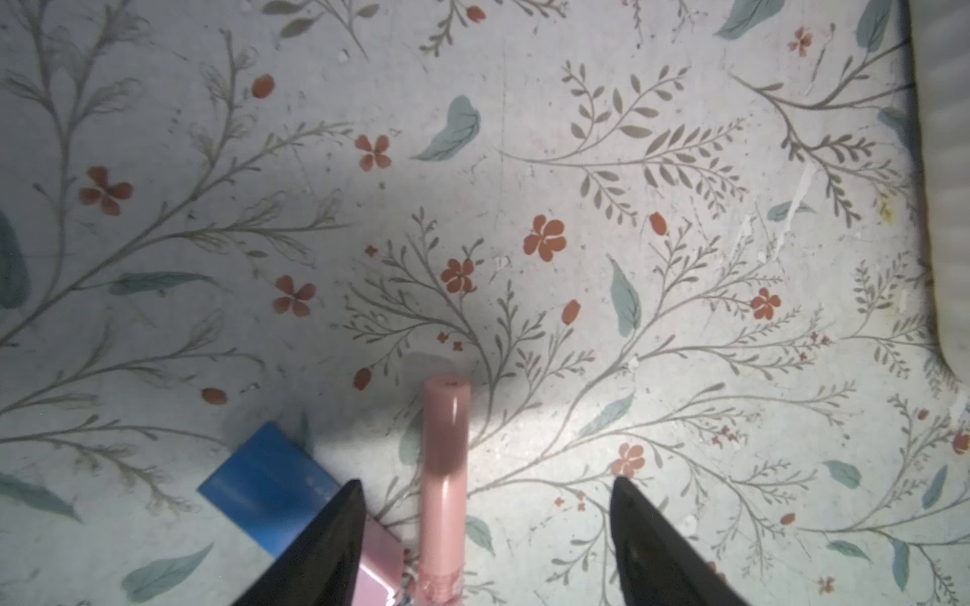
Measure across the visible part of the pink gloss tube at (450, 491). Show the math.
Actual span ~ 1.7 cm
Edge pixels: (422, 490), (466, 492)
Apparent span = sqrt((466 - 422)**2 + (492 - 490)**2) = 44 px
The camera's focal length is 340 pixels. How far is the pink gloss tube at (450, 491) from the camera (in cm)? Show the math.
Depth = focal length * actual span / apparent span = 340 * 1.7 / 44 = 13.1 cm
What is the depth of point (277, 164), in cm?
11.2
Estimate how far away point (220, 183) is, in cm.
11.0
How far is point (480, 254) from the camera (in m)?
0.13
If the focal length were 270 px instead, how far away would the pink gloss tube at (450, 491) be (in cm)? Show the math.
Depth = focal length * actual span / apparent span = 270 * 1.7 / 44 = 10.4 cm
